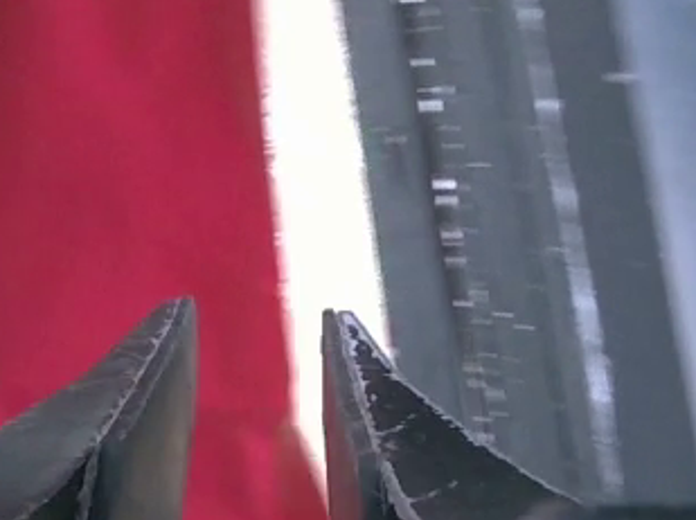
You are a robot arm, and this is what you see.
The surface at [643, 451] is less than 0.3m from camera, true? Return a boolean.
False
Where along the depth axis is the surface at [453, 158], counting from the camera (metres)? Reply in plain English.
Seen from the camera, the surface at [453, 158] lies at a depth of 0.45m.
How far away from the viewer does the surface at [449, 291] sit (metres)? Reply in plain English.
Measured from the camera, the surface at [449, 291] is 0.45m away.
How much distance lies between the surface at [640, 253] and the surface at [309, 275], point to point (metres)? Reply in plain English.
From the surface at [640, 253] to the surface at [309, 275] it is 0.17m.
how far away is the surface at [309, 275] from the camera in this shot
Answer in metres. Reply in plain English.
The distance from the camera to the surface at [309, 275] is 0.44m.
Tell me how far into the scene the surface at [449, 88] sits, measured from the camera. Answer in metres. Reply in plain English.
As far as I can tell, the surface at [449, 88] is 0.45m from the camera.
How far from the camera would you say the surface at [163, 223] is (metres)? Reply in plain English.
The surface at [163, 223] is at a depth of 0.43m.
